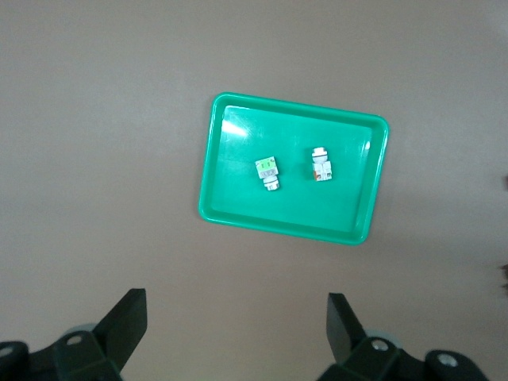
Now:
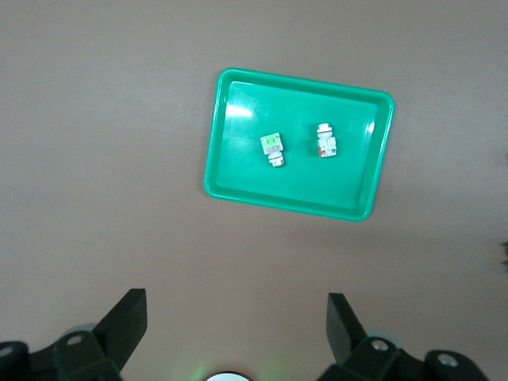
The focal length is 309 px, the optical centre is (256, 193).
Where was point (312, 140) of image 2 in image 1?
[307, 163]
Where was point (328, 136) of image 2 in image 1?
[323, 160]
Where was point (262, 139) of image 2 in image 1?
[257, 163]
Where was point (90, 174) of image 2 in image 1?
[83, 198]
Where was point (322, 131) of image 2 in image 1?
[317, 155]
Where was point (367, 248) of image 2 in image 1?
[365, 272]
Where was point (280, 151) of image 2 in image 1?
[275, 175]
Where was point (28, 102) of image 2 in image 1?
[22, 126]
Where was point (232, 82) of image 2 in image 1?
[227, 107]
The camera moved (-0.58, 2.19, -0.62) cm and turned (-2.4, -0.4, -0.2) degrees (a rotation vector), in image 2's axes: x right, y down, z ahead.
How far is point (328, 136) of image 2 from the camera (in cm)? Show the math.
Match in image 1: (323, 160)
Lens distortion: small
Without the rotation = (323, 160) rotated by (2.4, 0.4, 0.2) degrees = (326, 147)
Parallax in y = 147 - 136 = 11 px
Pixels from centre = 147 - 193 = -46 px
Depth = (focal length * move down - pixels from centre * move ahead) / parallax = (309 * 2.19 - (-46) * (-0.62)) / 11 = (676.71 - 28.52) / 11 = 648.19 / 11 = 58.9 cm
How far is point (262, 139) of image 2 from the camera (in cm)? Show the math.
Match in image 1: (257, 163)
Lens distortion: small
Without the rotation = (257, 163) rotated by (2.4, 0.4, 0.2) degrees = (259, 150)
Parallax in y = 150 - 139 = 11 px
Pixels from centre = 150 - 193 = -43 px
Depth = (focal length * move down - pixels from centre * move ahead) / parallax = (309 * 2.19 - (-43) * (-0.62)) / 11 = (676.71 - 26.66) / 11 = 650.05 / 11 = 59.1 cm
